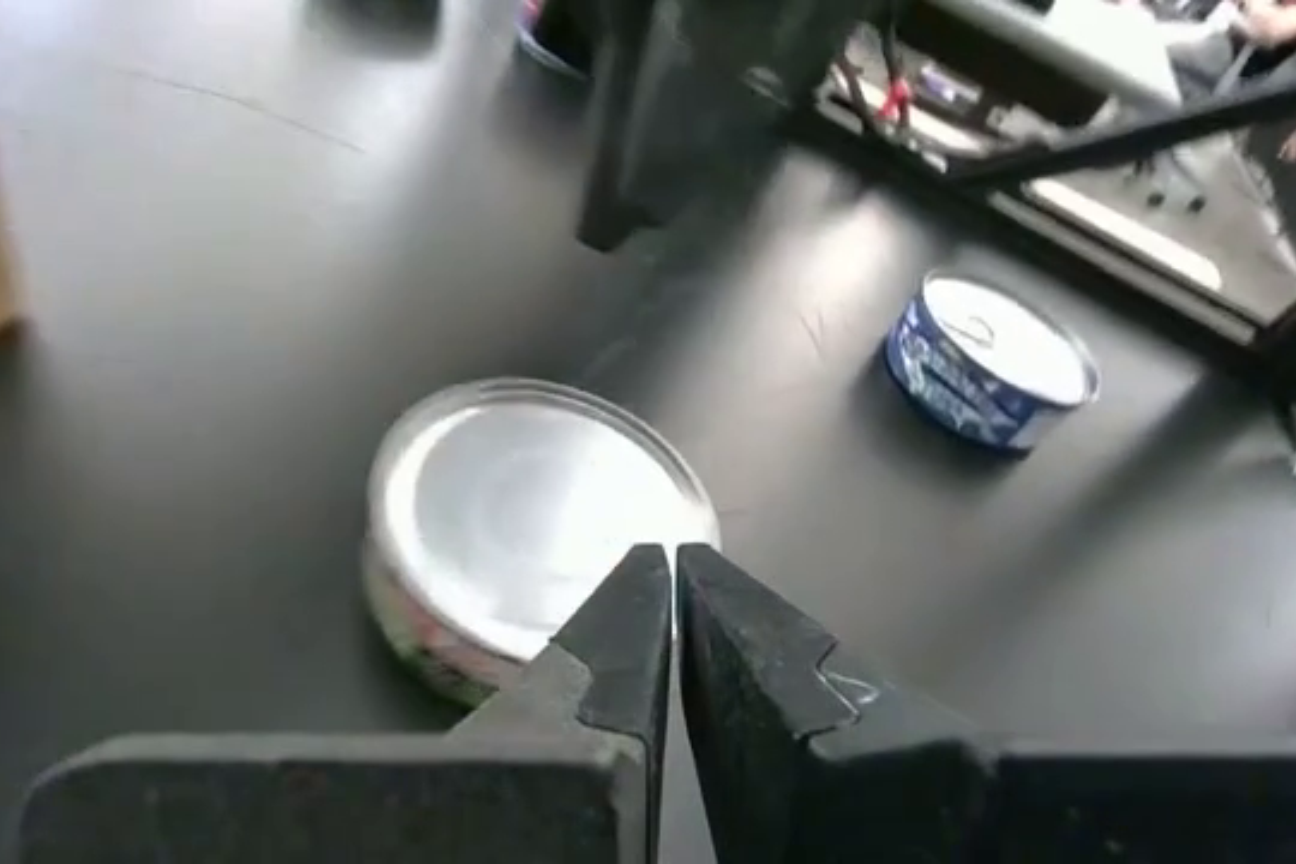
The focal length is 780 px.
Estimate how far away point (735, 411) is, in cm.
29.8
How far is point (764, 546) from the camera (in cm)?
25.6
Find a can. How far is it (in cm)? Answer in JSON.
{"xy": [464, 469], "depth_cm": 19.4}
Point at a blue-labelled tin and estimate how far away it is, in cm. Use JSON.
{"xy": [992, 368], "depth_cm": 32.1}
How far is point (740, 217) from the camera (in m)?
0.41
